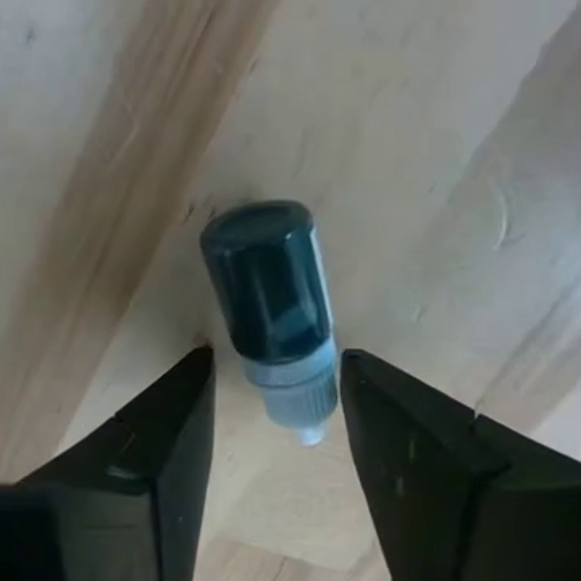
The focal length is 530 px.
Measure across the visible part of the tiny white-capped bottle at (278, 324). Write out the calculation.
Actual span ≈ 1.9 cm
Endpoints: (232, 336), (329, 312)
Span in the image = sqrt((329 - 232)^2 + (336 - 312)^2) = 100 px
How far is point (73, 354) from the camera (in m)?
0.106
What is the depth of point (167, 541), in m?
0.062
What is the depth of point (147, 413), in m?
0.075
